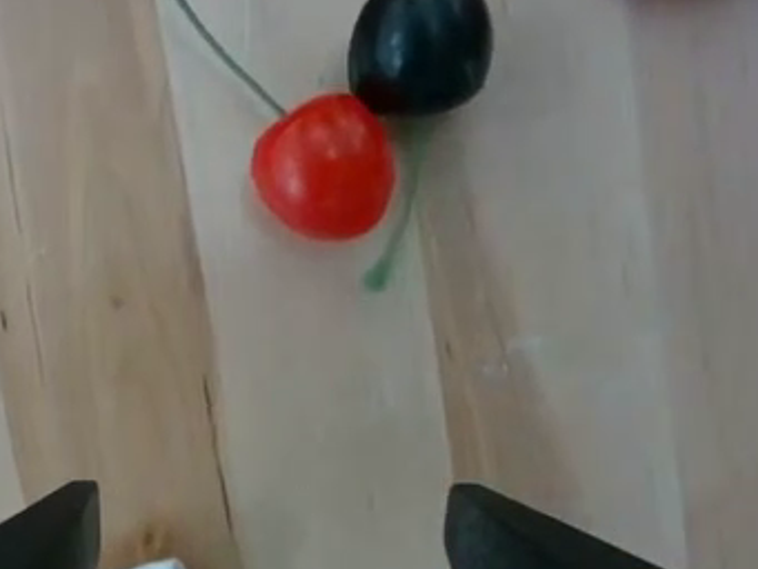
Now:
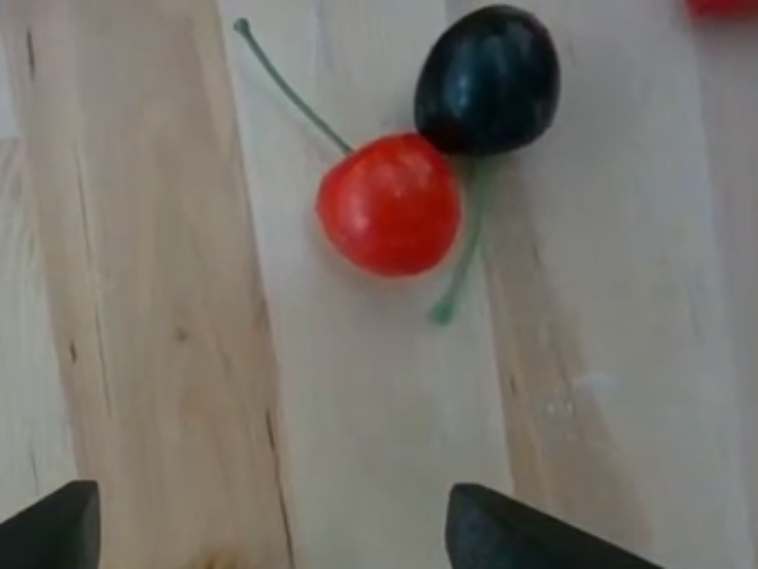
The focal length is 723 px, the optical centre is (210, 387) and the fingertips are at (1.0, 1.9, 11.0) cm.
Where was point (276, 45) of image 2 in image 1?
[206, 1]
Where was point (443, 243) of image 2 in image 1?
[378, 206]
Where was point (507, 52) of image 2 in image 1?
[440, 10]
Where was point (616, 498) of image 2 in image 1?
[551, 461]
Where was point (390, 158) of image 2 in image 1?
[323, 120]
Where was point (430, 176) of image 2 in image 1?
[364, 138]
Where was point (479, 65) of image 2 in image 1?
[411, 23]
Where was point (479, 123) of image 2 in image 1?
[412, 83]
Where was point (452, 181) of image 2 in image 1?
[387, 142]
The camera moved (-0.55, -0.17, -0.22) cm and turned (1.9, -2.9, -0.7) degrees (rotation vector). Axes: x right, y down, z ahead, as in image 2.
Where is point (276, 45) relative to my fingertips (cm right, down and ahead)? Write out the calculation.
Same point in image 1: (206, 1)
Lens distortion: small
Without the rotation = (206, 1) rotated by (-1.9, 2.9, 0.7) degrees = (247, 31)
Parallax in x = 247 - 276 = -29 px
Pixels from centre = 247 - 210 = 37 px
Depth = (focal length * move right - pixels from centre * move ahead) / parallax = (723 * (-0.55) - 37 * (-0.22)) / (-29) = (-397.65 - (-8.14)) / (-29) = -389.51 / (-29) = 13.4 cm
Right of the camera = (x - centre x) * depth / focal length = (276 - 210) * 13.4 / 723 = 1.2 cm
Down from the camera = (y - centre y) * depth / focal length = (45 - 387) * 13.4 / 723 = -6.3 cm
From the fingertips = (right, down, depth) - fingertips = (1.2, -6.3, 13.4) - (1.0, 1.9, 11.0) = (0.2, -8.2, 2.4) cm
Between the fingers? no
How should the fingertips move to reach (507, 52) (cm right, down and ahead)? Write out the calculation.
Same point in image 1: (440, 10)
Lens distortion: small
Without the rotation = (440, 10) rotated by (-1.9, 2.9, 0.7) degrees = (481, 37)
Parallax in x = 481 - 507 = -26 px
Pixels from centre = 481 - 210 = 271 px
Depth = (focal length * move right - pixels from centre * move ahead) / parallax = (723 * (-0.55) - 271 * (-0.22)) / (-26) = (-397.65 - (-59.62)) / (-26) = -338.03 / (-26) = 13.0 cm
Right of the camera = (x - centre x) * depth / focal length = (507 - 210) * 13.0 / 723 = 5.3 cm
Down from the camera = (y - centre y) * depth / focal length = (52 - 387) * 13.0 / 723 = -6.0 cm
From the fingertips = (right, down, depth) - fingertips = (5.3, -6.0, 13.0) - (1.0, 1.9, 11.0) = (4.3, -7.9, 2.0) cm
Between the fingers? no
